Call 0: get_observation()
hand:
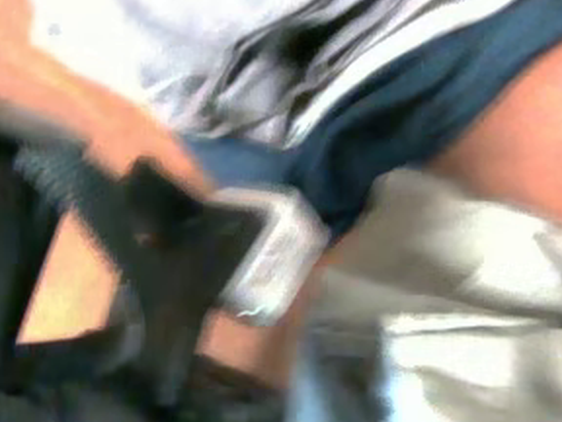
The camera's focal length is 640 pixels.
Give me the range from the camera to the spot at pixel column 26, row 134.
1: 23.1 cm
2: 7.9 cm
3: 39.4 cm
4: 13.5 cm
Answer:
4: 13.5 cm
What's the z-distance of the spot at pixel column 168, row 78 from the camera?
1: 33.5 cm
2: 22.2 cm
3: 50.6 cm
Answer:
1: 33.5 cm
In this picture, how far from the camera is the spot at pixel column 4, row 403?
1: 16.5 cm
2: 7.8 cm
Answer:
1: 16.5 cm
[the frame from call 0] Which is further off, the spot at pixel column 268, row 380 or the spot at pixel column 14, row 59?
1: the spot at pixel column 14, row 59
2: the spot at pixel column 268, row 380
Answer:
1: the spot at pixel column 14, row 59
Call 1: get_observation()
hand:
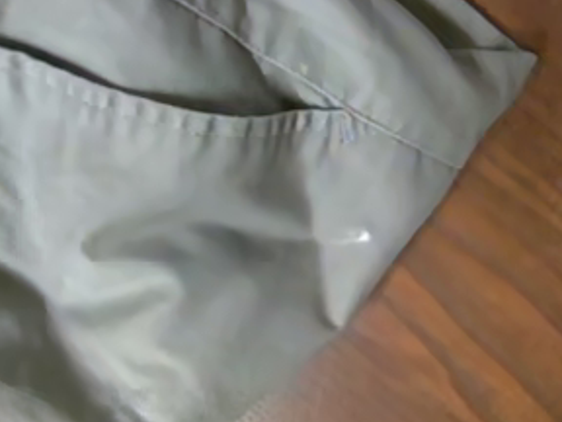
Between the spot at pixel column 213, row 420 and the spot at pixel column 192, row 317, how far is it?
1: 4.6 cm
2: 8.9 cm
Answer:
1: 4.6 cm
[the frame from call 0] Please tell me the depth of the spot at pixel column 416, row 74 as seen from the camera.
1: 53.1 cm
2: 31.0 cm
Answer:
2: 31.0 cm
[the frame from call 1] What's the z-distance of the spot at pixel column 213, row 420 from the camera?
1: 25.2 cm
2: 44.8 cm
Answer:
1: 25.2 cm
